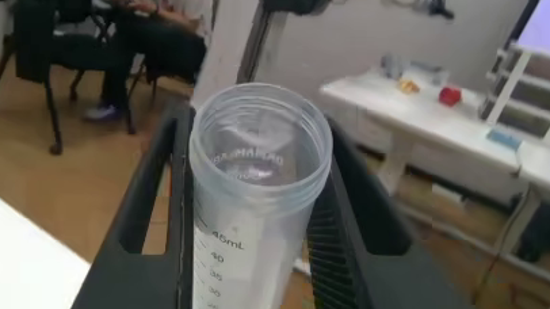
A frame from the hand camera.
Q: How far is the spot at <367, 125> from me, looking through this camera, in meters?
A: 3.258 m or so.
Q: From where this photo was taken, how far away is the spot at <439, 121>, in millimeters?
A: Depth: 1496 mm.
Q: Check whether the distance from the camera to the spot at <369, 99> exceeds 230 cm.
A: No
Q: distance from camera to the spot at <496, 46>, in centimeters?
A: 265.0 cm or so.
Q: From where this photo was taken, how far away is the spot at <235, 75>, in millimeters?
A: The spot at <235, 75> sits about 1980 mm away.
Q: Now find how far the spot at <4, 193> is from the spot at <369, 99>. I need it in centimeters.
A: I'd say 138.8 cm.
